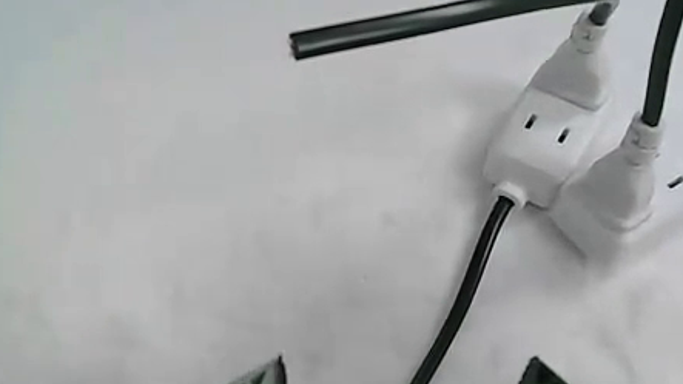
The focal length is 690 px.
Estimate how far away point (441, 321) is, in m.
0.233
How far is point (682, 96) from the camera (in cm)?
27.9
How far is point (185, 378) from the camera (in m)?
0.227
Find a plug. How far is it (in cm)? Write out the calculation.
Location: (537, 148)
Endpoints: (508, 196), (602, 50)
Span in pixels = √((602 − 508)² + (196 − 50)²) = 174 px
Actual span ≈ 5.7 cm
Distance from the camera = focal length × actual span / span in pixels = 690 × 5.7 / 174 = 22.6 cm
